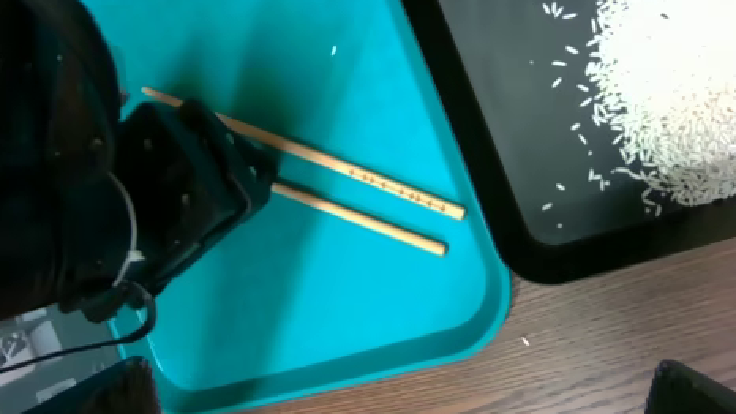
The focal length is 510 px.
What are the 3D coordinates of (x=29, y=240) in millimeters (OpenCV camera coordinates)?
(-109, 11, 172)

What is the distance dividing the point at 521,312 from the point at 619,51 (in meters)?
0.149

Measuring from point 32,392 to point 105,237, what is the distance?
8.48 inches

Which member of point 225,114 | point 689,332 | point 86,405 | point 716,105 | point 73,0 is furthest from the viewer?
point 225,114

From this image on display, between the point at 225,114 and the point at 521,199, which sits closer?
the point at 521,199

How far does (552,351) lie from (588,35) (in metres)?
0.172

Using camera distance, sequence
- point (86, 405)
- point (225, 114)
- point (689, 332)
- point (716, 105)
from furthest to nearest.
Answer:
point (225, 114) > point (689, 332) > point (716, 105) > point (86, 405)

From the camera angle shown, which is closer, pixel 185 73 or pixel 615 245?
pixel 615 245

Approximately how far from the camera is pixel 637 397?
271mm

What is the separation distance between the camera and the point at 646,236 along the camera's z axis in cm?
25.2

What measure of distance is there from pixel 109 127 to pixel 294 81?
148mm

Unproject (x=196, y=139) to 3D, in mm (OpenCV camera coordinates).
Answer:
(-79, -31, 241)

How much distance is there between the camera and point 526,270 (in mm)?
272

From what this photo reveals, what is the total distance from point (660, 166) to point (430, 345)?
0.162 m

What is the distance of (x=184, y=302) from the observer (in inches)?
15.29

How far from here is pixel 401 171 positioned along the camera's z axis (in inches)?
11.88

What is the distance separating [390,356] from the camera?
31.9cm

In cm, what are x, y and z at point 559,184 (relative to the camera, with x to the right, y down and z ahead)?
(10.3, -1.2, 26.8)

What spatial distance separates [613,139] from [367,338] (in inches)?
7.46

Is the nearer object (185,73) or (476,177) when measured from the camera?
(476,177)

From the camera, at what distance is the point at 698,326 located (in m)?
0.253

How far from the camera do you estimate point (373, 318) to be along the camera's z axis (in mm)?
327

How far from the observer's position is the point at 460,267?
29.8 cm
